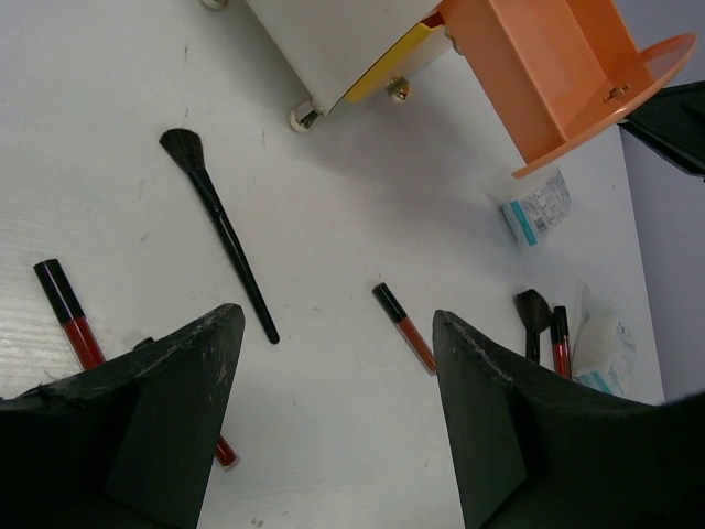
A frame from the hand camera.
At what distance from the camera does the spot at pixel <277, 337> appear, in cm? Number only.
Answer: 32.9
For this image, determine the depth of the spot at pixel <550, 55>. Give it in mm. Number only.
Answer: 303
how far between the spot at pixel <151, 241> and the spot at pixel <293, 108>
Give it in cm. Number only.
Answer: 17.9
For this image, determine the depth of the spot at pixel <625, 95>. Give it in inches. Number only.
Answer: 9.9
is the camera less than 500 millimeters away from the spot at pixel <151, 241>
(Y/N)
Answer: Y.
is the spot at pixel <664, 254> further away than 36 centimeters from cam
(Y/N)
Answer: Y.
